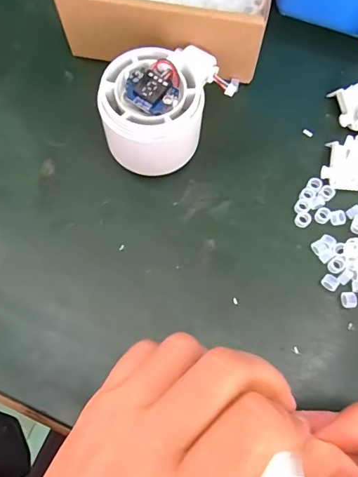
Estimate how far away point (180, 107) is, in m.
0.232
